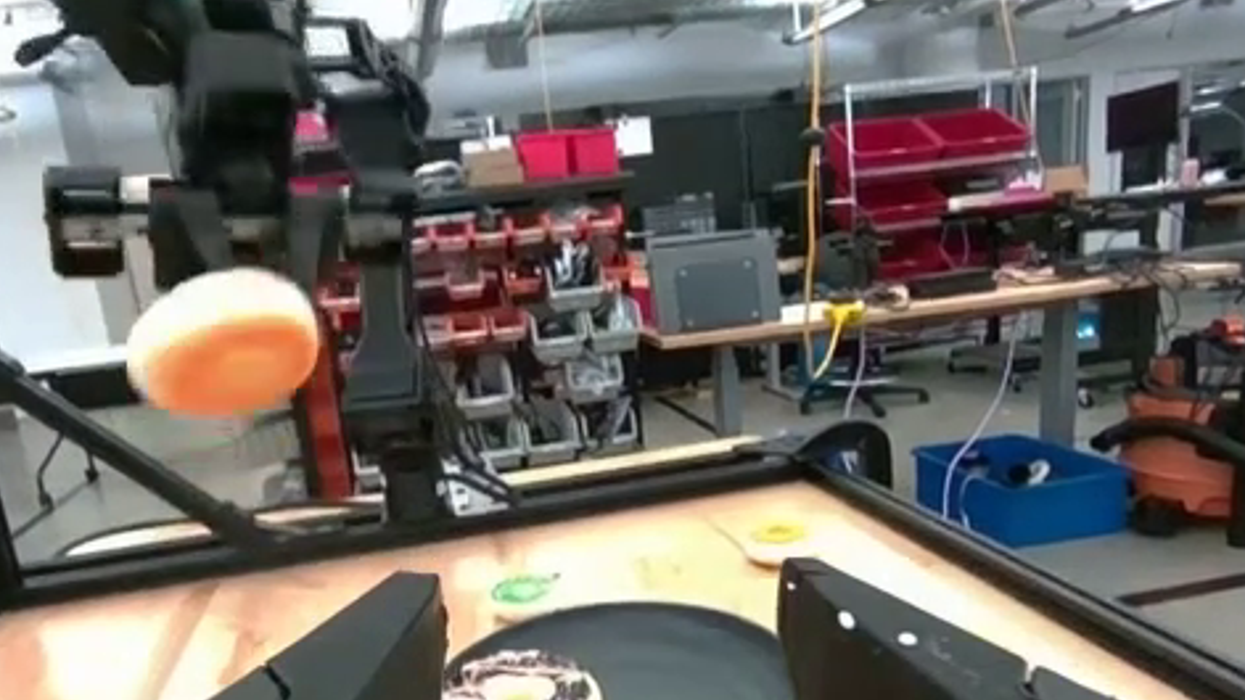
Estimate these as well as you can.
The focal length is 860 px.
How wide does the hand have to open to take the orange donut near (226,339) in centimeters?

8.1

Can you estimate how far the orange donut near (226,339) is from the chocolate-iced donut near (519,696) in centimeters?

21.5

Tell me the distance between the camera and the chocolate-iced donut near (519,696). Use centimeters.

41.9

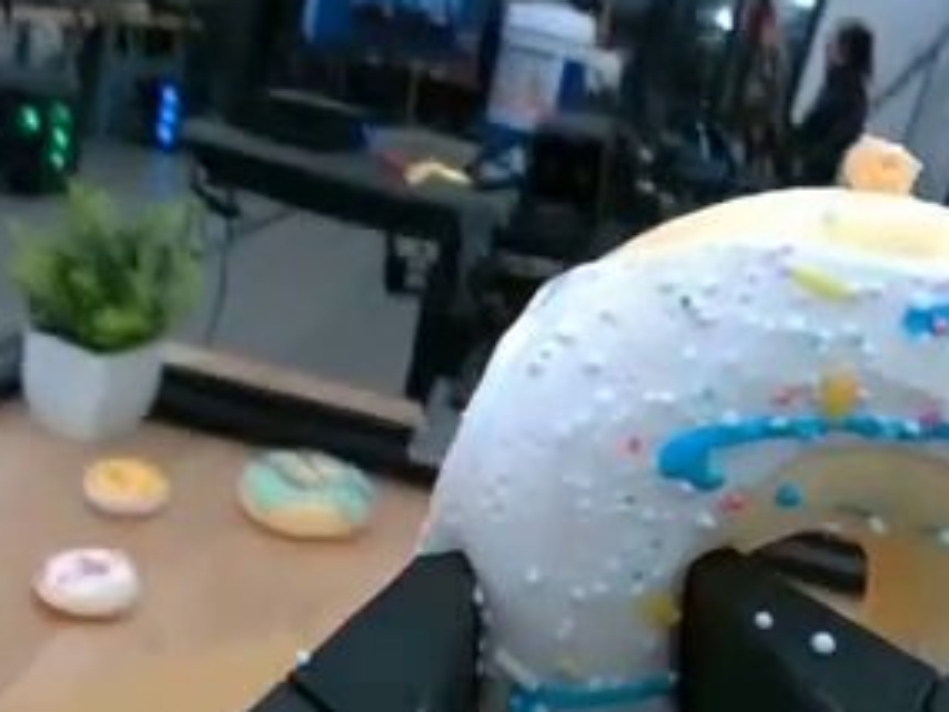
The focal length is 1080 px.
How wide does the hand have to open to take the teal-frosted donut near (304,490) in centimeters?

8.3

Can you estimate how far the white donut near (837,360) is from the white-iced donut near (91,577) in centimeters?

50.5

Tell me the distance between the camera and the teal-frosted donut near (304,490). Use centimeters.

66.6

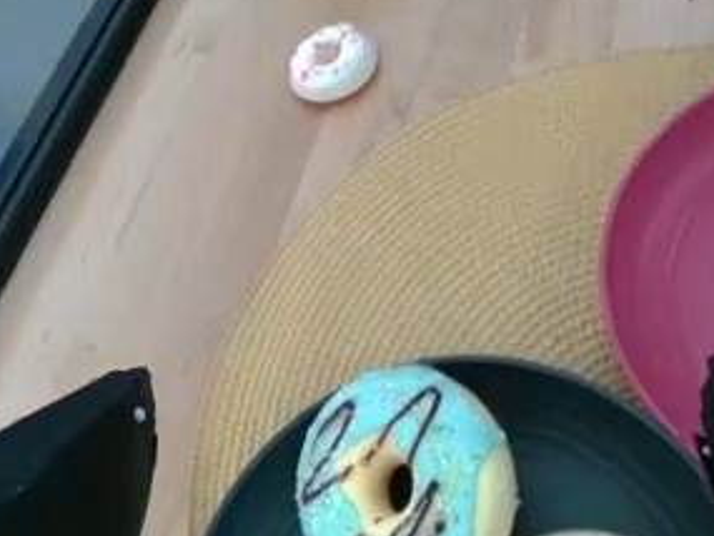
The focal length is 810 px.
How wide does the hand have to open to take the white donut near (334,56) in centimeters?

4.7

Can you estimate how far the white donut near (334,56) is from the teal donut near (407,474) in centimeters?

23.6

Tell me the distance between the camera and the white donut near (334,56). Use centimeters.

43.5

